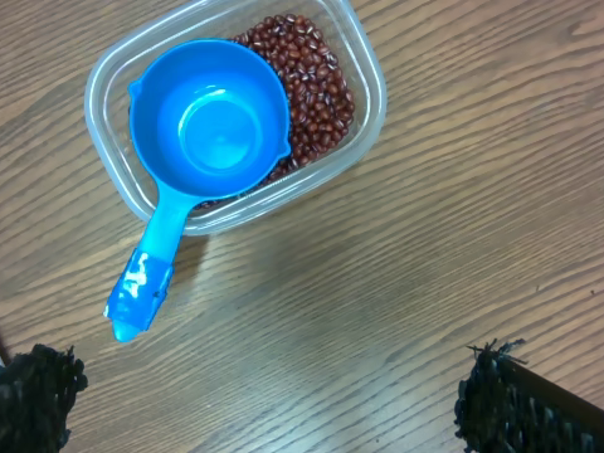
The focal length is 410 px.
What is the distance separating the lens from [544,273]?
12.70 inches

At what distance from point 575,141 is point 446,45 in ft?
0.398

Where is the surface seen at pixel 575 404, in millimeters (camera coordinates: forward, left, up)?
(71, -45, -30)

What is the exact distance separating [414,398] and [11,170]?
346 millimetres

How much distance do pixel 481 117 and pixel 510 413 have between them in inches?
10.59

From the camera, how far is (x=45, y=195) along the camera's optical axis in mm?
283

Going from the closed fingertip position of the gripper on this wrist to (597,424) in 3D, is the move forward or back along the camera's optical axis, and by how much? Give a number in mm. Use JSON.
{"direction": "back", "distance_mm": 30}

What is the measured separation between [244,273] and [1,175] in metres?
0.190

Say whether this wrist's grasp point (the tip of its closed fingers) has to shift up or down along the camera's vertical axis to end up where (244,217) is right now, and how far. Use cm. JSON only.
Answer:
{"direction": "up", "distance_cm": 4.0}

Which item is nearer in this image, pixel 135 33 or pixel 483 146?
pixel 135 33

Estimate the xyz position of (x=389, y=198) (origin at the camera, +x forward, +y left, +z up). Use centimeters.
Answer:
(30.7, -6.4, 2.1)

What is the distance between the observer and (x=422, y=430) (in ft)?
1.061

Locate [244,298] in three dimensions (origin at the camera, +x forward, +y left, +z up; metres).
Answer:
(0.303, 0.043, -0.054)

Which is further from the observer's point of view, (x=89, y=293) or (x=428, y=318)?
(x=428, y=318)

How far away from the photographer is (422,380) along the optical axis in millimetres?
320

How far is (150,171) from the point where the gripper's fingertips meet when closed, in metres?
0.154

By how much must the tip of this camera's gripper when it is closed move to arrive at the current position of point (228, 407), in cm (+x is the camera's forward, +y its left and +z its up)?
(21.3, 5.0, -10.4)

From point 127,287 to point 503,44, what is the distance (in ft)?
1.008

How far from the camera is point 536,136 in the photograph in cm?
31.4

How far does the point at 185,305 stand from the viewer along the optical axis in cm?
29.9

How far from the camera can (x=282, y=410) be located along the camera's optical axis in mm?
312

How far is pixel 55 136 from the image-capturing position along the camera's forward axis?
281mm

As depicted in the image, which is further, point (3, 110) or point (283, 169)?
point (3, 110)

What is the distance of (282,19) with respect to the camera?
0.251 meters
